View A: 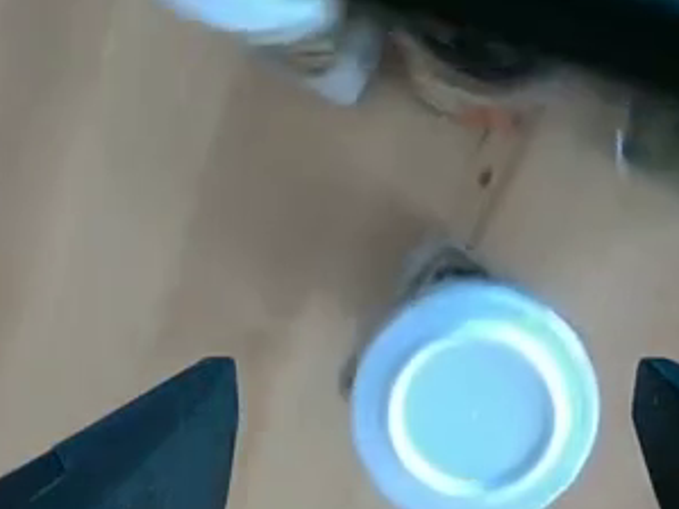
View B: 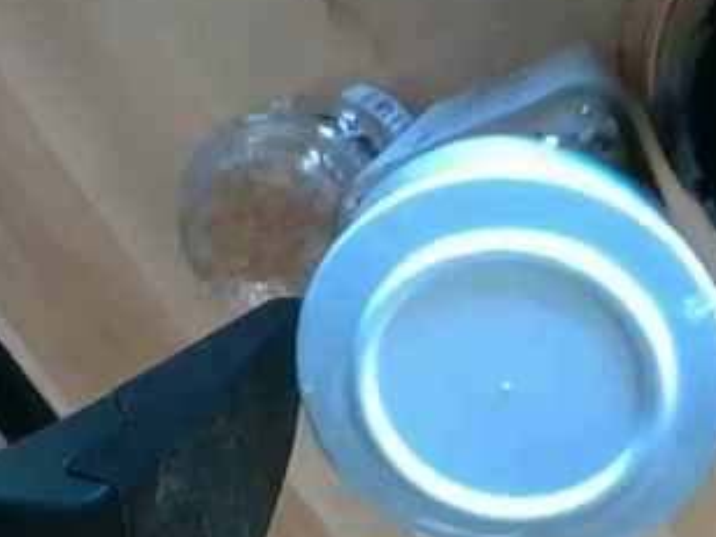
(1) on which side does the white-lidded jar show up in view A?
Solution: right
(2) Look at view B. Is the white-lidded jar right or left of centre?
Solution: right
